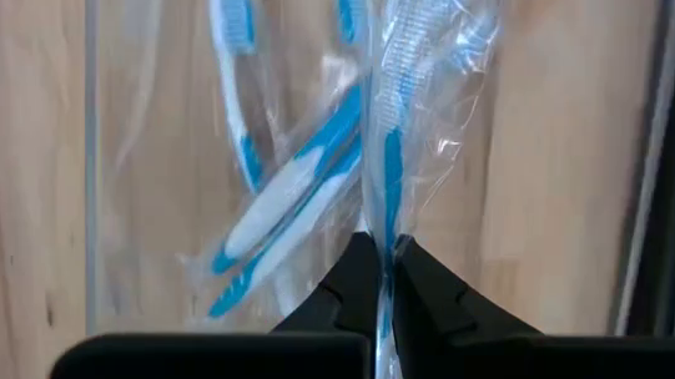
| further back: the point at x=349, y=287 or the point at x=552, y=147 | The point at x=552, y=147. |
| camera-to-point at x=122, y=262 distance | 19 cm. |
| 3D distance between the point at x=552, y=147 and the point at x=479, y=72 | 6 cm. |
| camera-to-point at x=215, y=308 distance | 20 cm. |
